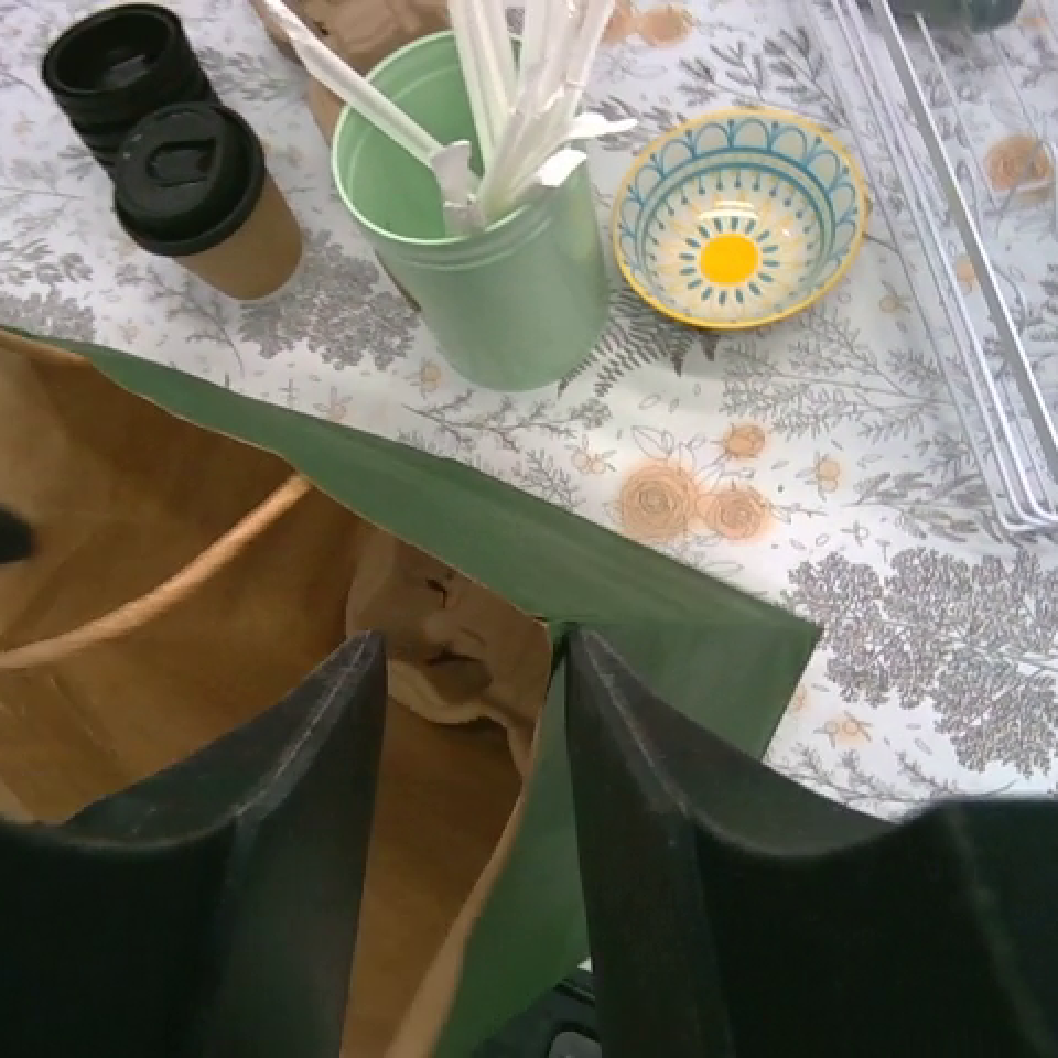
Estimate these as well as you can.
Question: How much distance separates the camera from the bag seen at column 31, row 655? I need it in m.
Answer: Somewhere near 0.268 meters.

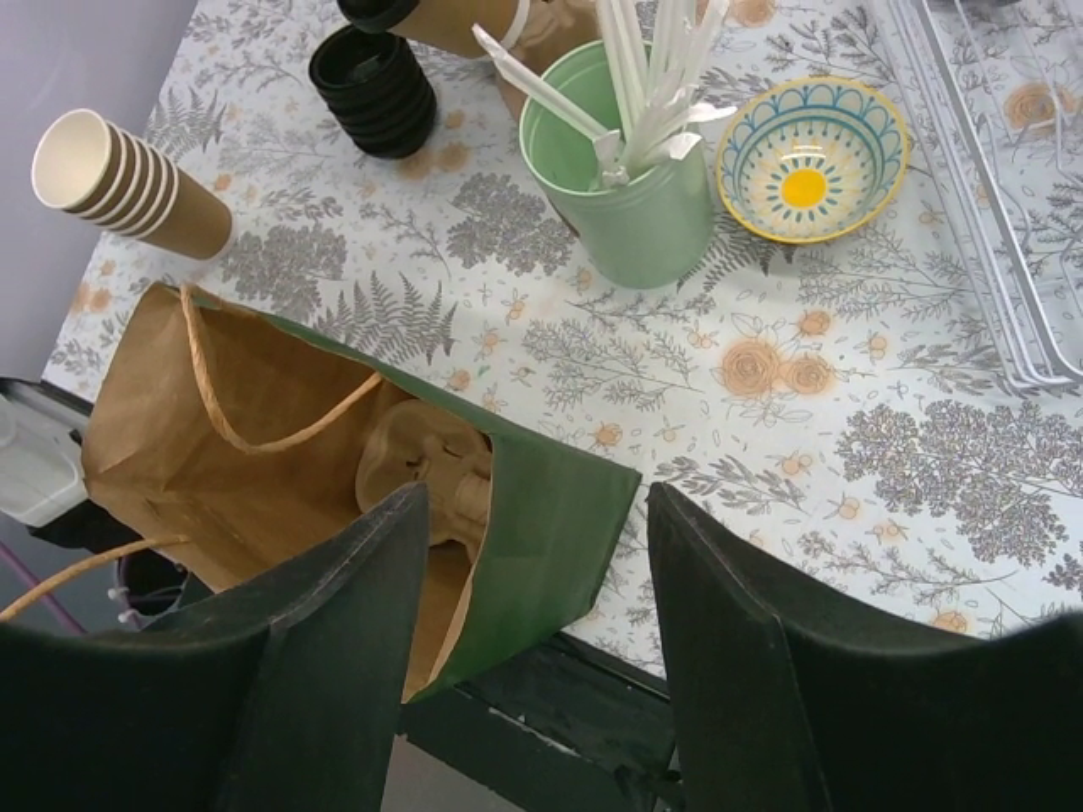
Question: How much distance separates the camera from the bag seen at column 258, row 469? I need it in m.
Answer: Somewhere near 0.425 meters.

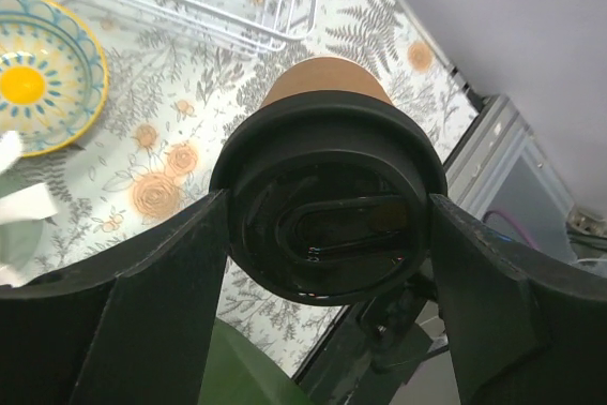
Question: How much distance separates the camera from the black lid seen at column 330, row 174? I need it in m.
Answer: Somewhere near 0.136 meters.

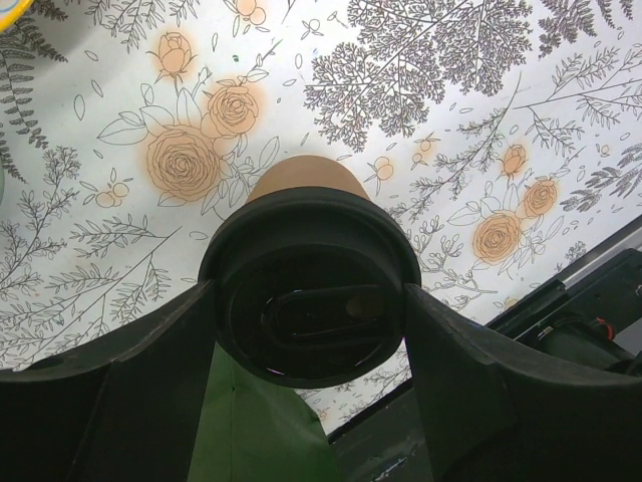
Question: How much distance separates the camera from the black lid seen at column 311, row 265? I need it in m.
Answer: Somewhere near 0.133 meters.

